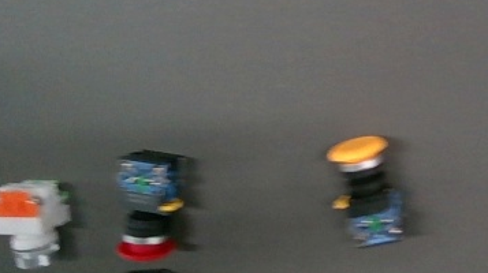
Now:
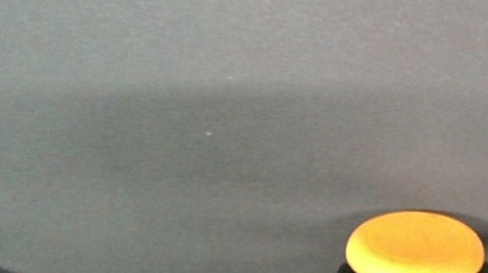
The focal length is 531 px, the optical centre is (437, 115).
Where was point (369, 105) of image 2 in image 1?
[348, 70]
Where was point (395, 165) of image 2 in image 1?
[361, 95]
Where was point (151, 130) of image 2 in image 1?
[252, 87]
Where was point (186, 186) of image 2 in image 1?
[269, 111]
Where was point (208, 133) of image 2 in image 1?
[278, 86]
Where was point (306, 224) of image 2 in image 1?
[324, 124]
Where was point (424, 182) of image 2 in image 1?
[374, 101]
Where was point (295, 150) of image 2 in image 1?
[317, 92]
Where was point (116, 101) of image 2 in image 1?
[236, 75]
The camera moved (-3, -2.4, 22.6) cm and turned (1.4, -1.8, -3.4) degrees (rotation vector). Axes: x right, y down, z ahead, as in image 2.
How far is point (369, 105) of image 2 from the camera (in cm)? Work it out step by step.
Match in image 1: (348, 70)
Lens distortion: small
Without the rotation = (348, 70) rotated by (-1.4, 1.8, 3.4) degrees = (368, 79)
Shift in y = 79 − 105 = -26 px
Pixels from centre = 79 − 115 = -36 px
Depth = (focal length × move down − pixels from centre × move ahead) ÷ shift = (531 × (-2.4) − (-36) × 22.6) ÷ (-26) = (-1274.4 − (-813.6)) ÷ (-26) = -460.8 ÷ (-26) = 17.7 cm
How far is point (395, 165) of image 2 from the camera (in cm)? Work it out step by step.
Match in image 1: (361, 95)
Lens distortion: small
Without the rotation = (361, 95) rotated by (-1.4, 1.8, 3.4) degrees = (379, 104)
Shift in y = 104 − 165 = -61 px
Pixels from centre = 104 − 115 = -11 px
Depth = (focal length × move down − pixels from centre × move ahead) ÷ shift = (531 × (-2.4) − (-11) × 22.6) ÷ (-61) = (-1274.4 − (-248.6)) ÷ (-61) = -1025.8 ÷ (-61) = 16.8 cm
